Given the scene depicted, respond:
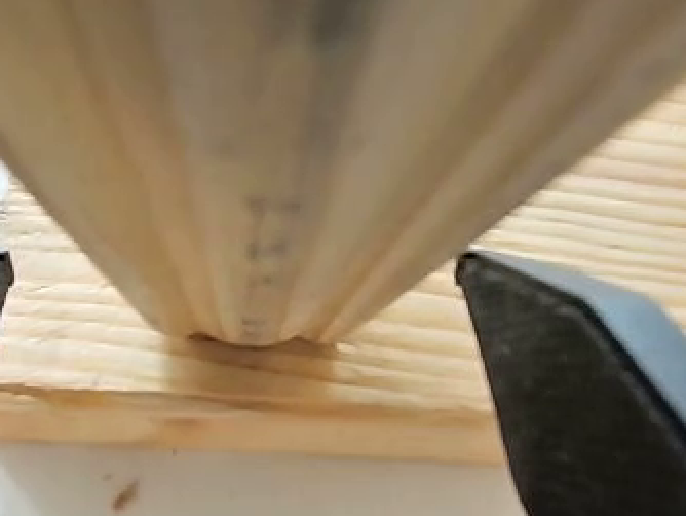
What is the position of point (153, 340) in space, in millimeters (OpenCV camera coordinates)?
(-37, 16, 117)

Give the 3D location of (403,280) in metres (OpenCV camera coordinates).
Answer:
(0.009, 0.003, 0.096)

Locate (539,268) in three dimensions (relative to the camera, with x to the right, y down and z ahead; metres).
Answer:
(0.026, 0.001, 0.088)

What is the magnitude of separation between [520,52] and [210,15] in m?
0.022

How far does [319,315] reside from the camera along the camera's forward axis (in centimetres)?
10.7

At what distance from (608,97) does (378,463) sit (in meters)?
0.100

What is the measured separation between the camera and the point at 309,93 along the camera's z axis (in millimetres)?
50

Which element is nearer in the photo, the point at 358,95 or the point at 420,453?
the point at 358,95

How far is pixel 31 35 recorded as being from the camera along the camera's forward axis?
0.140 feet

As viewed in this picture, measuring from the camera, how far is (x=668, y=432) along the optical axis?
0.205ft

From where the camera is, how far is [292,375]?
120 millimetres

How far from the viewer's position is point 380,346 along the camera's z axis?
12.7 cm

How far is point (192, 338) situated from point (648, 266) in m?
0.102

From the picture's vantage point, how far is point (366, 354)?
0.126m

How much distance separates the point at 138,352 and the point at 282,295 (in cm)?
3.8

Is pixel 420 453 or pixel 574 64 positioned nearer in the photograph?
pixel 574 64

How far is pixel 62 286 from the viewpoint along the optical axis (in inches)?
4.61

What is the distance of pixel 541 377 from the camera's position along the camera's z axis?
8.1 centimetres

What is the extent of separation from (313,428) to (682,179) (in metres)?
0.119

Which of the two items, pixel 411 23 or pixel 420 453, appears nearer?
pixel 411 23
